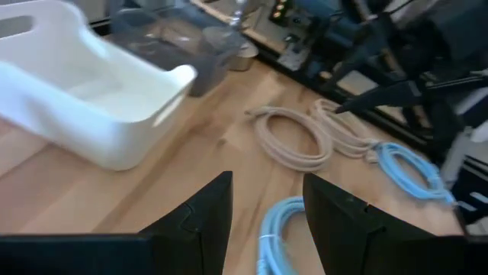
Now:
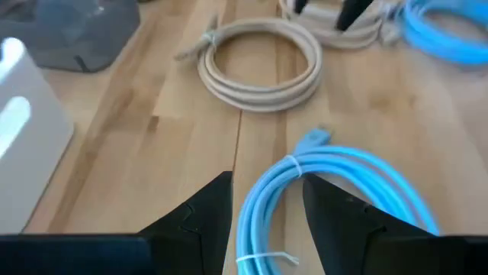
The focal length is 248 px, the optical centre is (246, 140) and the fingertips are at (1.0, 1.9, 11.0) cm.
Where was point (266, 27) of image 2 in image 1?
[300, 119]
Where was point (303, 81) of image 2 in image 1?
[316, 159]
